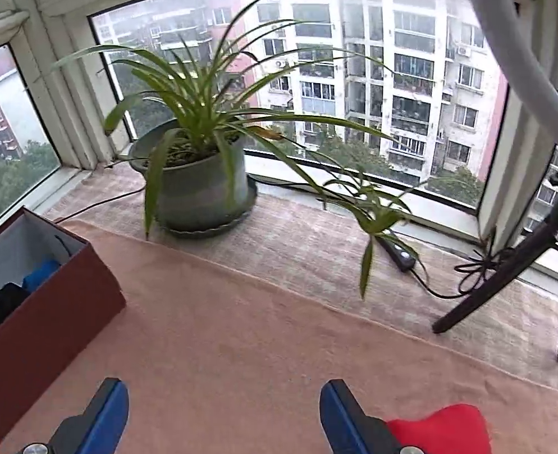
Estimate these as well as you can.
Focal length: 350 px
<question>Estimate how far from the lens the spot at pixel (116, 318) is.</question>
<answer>About 0.356 m</answer>
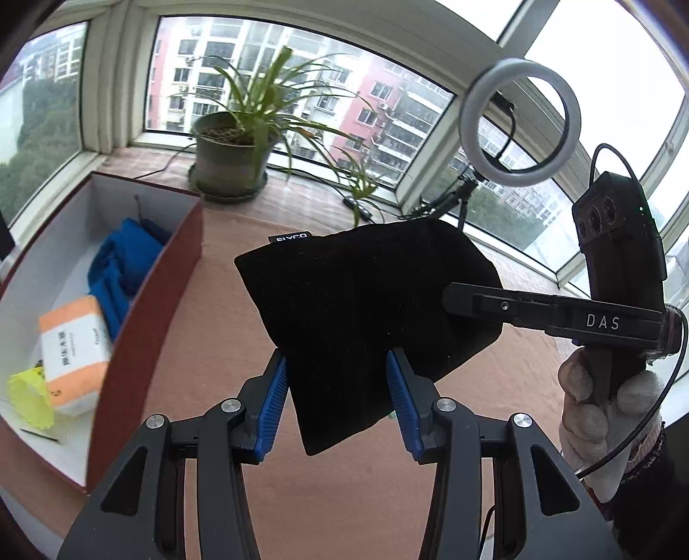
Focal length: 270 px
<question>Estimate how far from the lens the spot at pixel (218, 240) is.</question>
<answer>About 0.357 m</answer>
